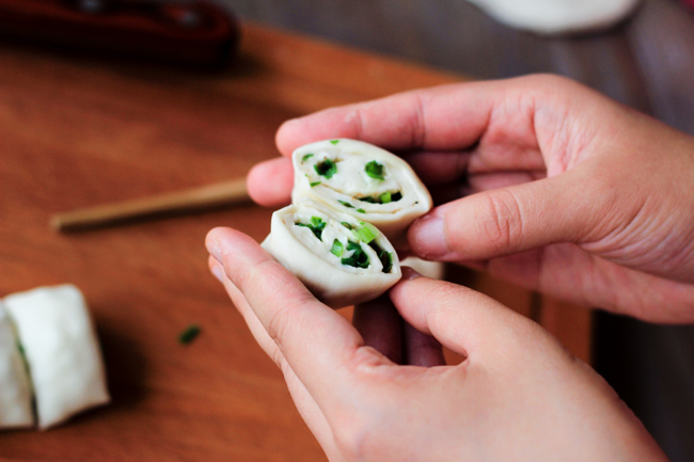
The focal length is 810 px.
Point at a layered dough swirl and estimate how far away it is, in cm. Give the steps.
Position in the image: (346, 220)
Endpoints: (320, 299), (372, 145)
Size in pixels = √((372 − 320)² + (299 − 145)²) = 163 px
Real size ≈ 5.0 cm
Depth = focal length × real size ÷ size in pixels = 810 × 5.0 ÷ 163 = 24.8 cm
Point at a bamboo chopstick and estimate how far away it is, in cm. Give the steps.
Position in the image: (153, 206)
Endpoints: (50, 223), (247, 191)
Size in pixels = √((247 − 50)² + (223 − 191)²) = 200 px
Real size ≈ 8.3 cm
Depth = focal length × real size ÷ size in pixels = 810 × 8.3 ÷ 200 = 33.6 cm
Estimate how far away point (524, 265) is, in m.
0.312
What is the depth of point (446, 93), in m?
0.293
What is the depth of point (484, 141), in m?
0.303
